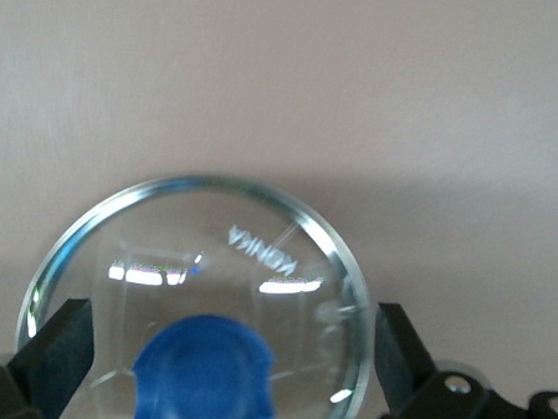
How far apart sideways are the gripper tips and the knob, and in what direction?

About 12 mm left.

What's the approach distance from the fingertips to the knob?

16 mm or so.

